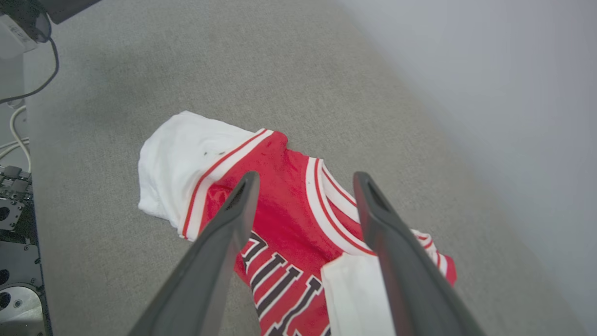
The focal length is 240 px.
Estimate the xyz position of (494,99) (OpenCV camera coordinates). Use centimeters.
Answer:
(34.2, -12.0, 40.0)

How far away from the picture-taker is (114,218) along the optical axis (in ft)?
0.775

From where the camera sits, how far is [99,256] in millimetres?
224

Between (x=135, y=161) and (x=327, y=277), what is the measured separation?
0.756 ft

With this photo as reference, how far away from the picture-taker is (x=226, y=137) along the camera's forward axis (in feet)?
0.861

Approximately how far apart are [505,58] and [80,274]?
0.623 m

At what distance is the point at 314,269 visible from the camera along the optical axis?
8.31 inches

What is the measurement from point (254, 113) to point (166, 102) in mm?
106

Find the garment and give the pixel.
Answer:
(185, 152)

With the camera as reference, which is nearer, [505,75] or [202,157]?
[202,157]

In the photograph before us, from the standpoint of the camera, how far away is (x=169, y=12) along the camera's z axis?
1.165 feet

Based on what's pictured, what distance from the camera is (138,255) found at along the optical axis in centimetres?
22.5

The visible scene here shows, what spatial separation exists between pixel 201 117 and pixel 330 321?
24.3 cm

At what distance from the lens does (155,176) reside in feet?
0.766

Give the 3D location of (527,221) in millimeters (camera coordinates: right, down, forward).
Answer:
(409, 96, 405)

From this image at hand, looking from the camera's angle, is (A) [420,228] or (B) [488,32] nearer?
(A) [420,228]

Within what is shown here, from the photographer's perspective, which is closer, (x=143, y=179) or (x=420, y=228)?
(x=143, y=179)

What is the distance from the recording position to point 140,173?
0.780 feet
